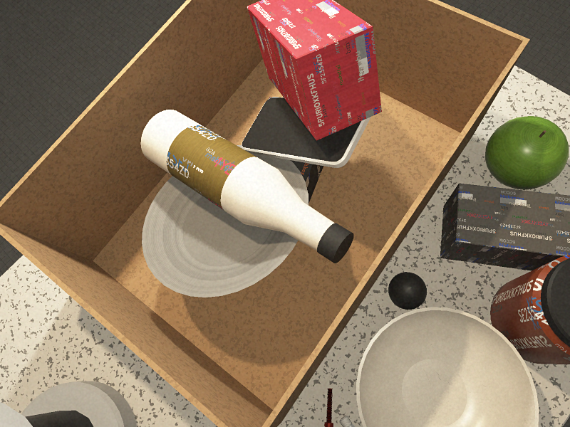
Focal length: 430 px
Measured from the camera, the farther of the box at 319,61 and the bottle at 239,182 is the bottle.
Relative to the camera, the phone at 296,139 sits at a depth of 0.409 metres.
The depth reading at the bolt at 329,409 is 0.440 metres.
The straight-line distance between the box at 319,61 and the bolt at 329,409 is 0.339 metres.
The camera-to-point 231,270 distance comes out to 0.401 metres.
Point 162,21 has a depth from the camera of 1.900 metres.
